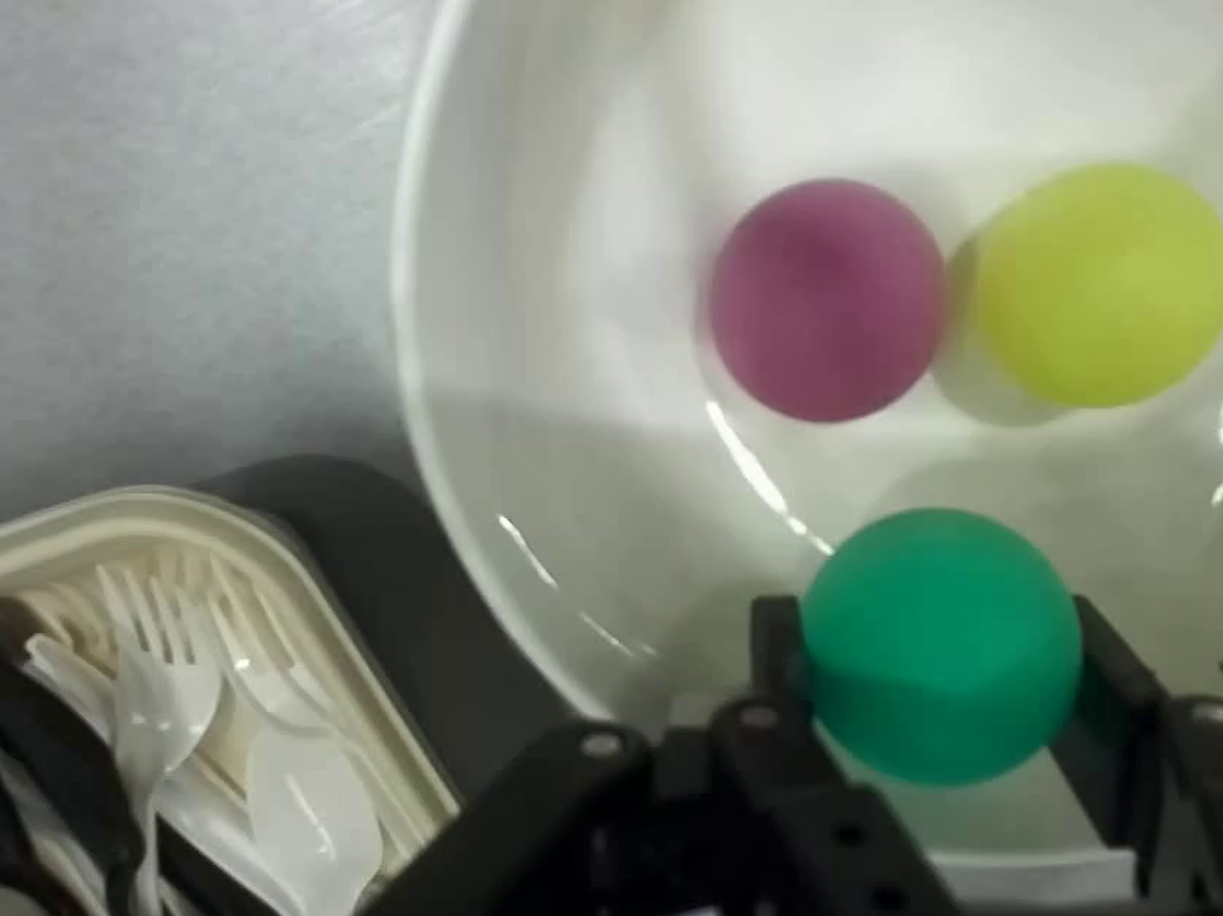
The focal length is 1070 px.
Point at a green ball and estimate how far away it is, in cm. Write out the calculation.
Position in the image: (942, 636)
Endpoints: (926, 510), (959, 784)
Size in pixels = sqrt((959 - 926)^2 + (784 - 510)^2) = 276 px
Physical size: about 3.9 cm
Distance from the camera = focal length * physical size / size in pixels = 1070 * 3.9 / 276 = 15.1 cm
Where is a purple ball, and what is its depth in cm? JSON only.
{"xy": [825, 304], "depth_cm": 18.2}
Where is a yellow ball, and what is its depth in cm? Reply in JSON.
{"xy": [1104, 293], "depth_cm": 17.0}
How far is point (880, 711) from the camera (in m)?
0.146
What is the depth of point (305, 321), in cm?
22.0
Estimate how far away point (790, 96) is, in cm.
18.6
